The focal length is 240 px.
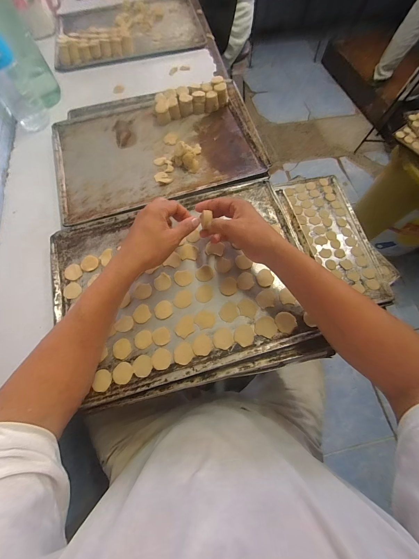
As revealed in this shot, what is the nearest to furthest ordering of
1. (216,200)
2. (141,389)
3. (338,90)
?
(141,389)
(216,200)
(338,90)

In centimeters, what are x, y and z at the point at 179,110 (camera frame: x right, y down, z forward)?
(-7.7, -43.4, 60.8)

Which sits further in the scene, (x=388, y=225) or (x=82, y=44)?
(x=388, y=225)

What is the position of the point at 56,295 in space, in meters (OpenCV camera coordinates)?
(-0.274, 0.029, 0.425)

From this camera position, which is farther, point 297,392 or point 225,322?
point 297,392

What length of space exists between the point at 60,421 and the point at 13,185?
0.560 metres

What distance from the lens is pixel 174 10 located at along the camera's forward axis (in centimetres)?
83.4

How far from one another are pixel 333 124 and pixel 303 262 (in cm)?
218.2

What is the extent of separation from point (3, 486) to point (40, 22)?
1.235 m

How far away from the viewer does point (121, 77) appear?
71.8cm

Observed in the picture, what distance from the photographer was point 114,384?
373mm

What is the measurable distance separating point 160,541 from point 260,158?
632mm

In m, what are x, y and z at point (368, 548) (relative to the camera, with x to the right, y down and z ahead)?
(0.135, 0.228, 0.200)

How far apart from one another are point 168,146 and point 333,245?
1.829ft

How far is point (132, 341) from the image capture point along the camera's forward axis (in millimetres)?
395

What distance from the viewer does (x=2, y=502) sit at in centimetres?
20.3

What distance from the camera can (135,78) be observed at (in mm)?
720

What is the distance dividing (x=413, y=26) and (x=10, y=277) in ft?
8.310

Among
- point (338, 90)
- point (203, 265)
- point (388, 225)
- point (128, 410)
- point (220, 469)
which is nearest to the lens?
point (220, 469)

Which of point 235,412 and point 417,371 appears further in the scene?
point 235,412

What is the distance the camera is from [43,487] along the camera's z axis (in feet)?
0.792

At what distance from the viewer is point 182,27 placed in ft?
2.612

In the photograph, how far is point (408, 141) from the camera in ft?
3.076
